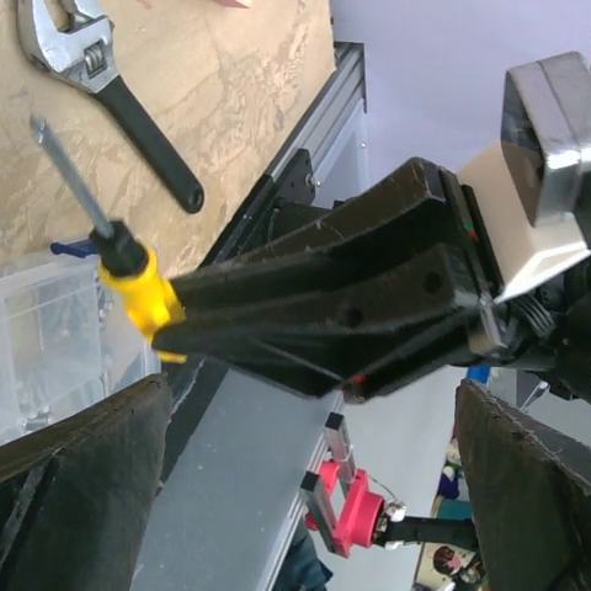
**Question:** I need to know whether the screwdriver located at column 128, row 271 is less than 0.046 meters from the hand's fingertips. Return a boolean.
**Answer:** false

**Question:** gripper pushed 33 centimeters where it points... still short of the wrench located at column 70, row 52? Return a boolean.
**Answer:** false

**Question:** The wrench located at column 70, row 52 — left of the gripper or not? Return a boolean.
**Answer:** true

